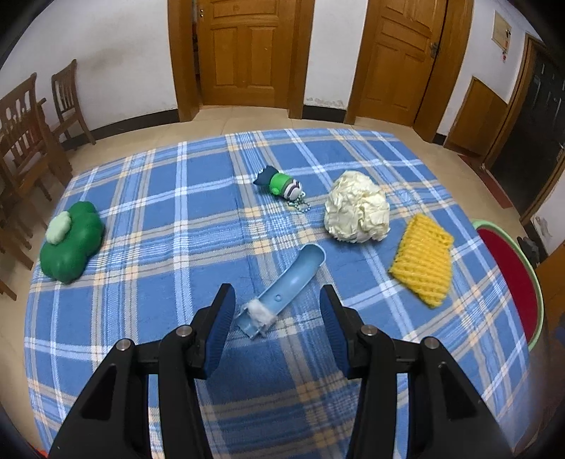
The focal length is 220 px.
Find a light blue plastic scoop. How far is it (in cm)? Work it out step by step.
Position in the image: (286, 286)
Edges: (242, 332), (319, 245)
Size in the image = sqrt((319 - 242)^2 + (332 - 245)^2) = 116 px
Actual size ≈ 7.7 cm
Depth = focal length * actual size / size in the image = 220 * 7.7 / 116 = 14.6 cm
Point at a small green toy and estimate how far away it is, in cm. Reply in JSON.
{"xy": [280, 185], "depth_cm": 19.4}
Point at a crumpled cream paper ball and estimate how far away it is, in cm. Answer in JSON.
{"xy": [356, 212], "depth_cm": 15.0}
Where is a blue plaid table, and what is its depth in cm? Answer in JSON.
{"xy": [168, 212], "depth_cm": 18.9}
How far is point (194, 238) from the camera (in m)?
0.174
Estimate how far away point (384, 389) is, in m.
0.045
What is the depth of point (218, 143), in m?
0.263
